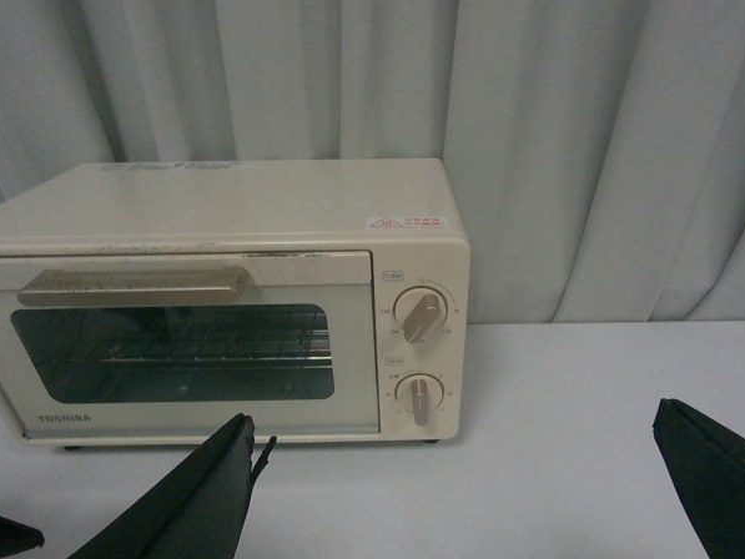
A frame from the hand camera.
gripper tip distance to the handle at x=58, y=287 = 28.7 cm
